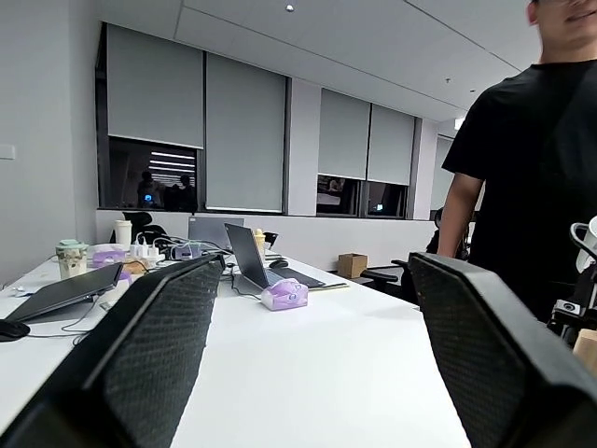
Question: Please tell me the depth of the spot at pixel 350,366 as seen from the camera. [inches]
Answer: ~20.9 inches.

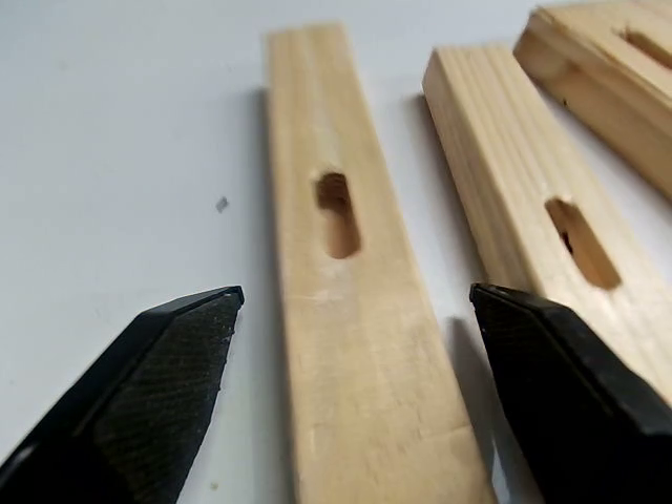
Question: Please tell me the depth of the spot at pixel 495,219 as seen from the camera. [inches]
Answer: ~4.1 inches.

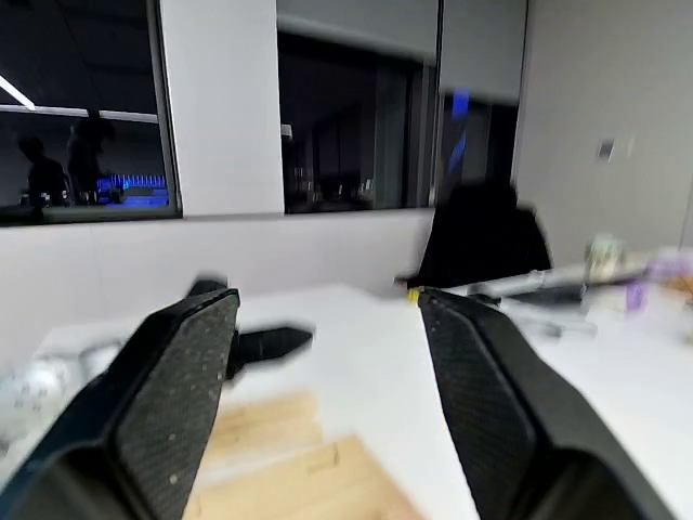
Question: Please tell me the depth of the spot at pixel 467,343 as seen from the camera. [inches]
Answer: ~2.8 inches.

